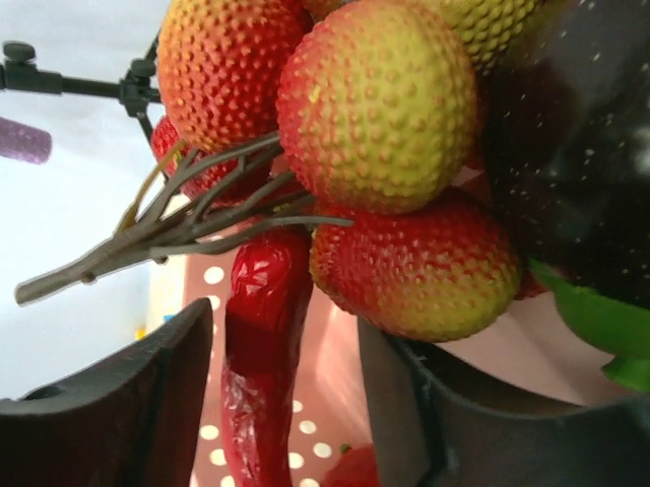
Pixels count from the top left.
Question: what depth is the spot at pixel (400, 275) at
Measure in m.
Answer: 0.091 m.

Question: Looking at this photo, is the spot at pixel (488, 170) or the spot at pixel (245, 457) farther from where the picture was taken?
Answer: The spot at pixel (245, 457).

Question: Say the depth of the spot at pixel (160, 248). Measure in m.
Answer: 0.117 m.

